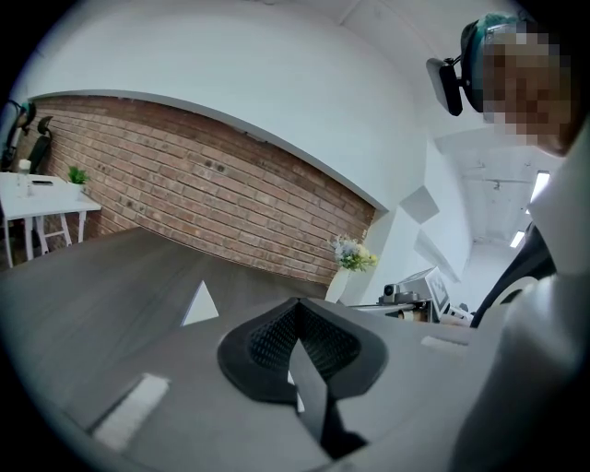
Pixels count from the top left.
Prompt: Which is closer to the camera if you compare the brick wall near column 213, row 199 and the notebook near column 199, row 305?
Response: the notebook

Prompt: From the camera's point of view, which is nearer: the spot at pixel column 378, row 166 or the spot at pixel column 270, row 283?
Response: the spot at pixel column 270, row 283

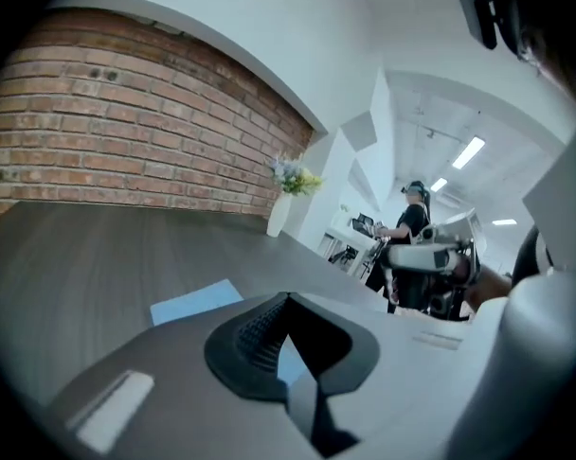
Prompt: Which is closer to the camera if you compare the notebook near column 195, row 301 and the spot at pixel column 318, row 311?
Response: the spot at pixel column 318, row 311

Prompt: From the camera's point of view, which is nearer: the spot at pixel column 389, row 153 or the spot at pixel column 297, row 120?
Response: the spot at pixel column 297, row 120

